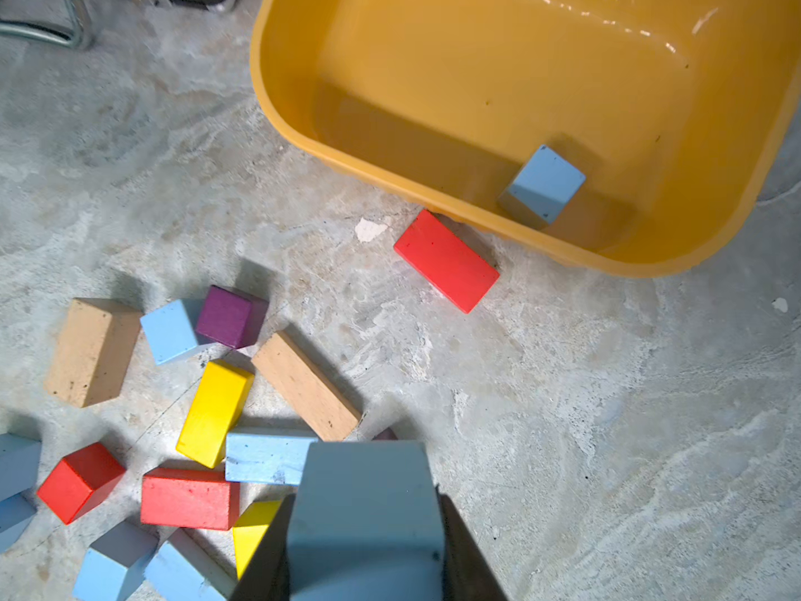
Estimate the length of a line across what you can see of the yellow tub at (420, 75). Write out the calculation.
True size ≈ 23.5 cm
Edge pixels: (272, 123), (788, 123)
Size in pixels = 788 - 272 = 516 px
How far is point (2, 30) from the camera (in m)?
0.264
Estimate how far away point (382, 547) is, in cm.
6.9
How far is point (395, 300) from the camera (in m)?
0.243
